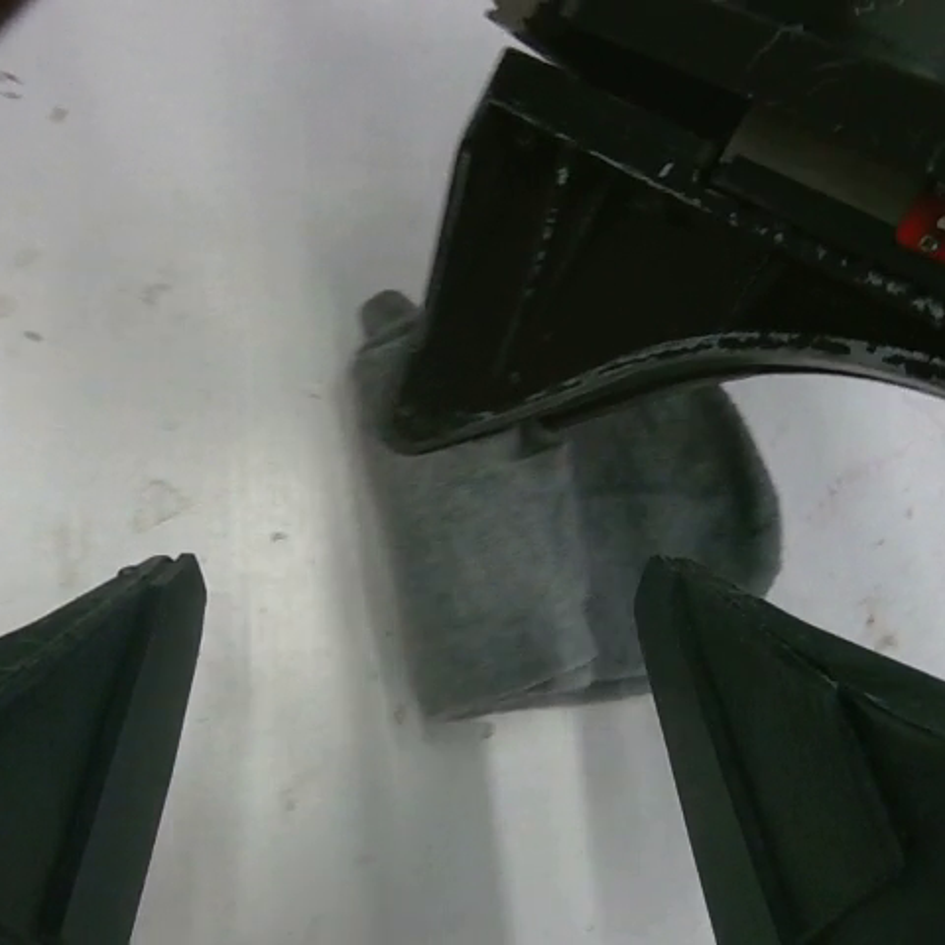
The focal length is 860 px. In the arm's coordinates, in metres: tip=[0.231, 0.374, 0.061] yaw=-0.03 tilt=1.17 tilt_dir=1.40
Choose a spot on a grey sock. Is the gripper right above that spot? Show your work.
Grey sock: pixel (530, 516)
Where the gripper would land: (338, 612)
Gap right in the picture ≈ 0.039 m
Gap up in the picture ≈ 0.021 m
Picture right, in the arm's axes = (cos(yaw), sin(yaw)) = (cos(-0.03), sin(-0.03)) = (1.000, -0.030)
Picture up, in the arm's axes = (-sin(yaw), cos(yaw)) = (0.030, 1.000)
Move = gap right × picture right + gap up × picture up = 0.039 × (1.000, -0.030) + 0.021 × (0.030, 1.000) = (0.040, 0.020) m
Target = tip + move = (0.231, 0.374) + (0.040, 0.020) = (0.271, 0.394) m
Distance to move = √(0.040² + 0.020²) = 0.045 m
Lined up (within 0.02 m)? 0.045 ≥ 0.02, so no
